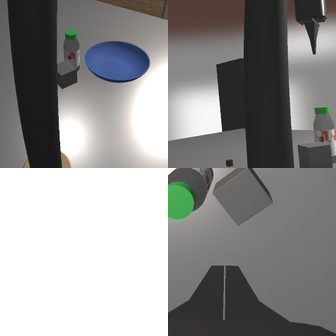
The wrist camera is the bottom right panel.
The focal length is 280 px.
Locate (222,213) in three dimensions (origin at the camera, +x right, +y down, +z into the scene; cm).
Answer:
(-3.8, -4.8, 35.3)

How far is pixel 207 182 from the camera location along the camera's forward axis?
0.27 m

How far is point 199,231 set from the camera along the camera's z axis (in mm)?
363

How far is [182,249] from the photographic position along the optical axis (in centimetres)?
37.4

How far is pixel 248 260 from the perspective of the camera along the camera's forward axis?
0.39 meters

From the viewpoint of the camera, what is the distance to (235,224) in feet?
1.18

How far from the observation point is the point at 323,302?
0.42 meters

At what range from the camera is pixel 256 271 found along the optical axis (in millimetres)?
394

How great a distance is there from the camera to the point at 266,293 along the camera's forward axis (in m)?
0.41

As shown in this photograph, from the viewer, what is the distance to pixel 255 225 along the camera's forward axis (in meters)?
0.36
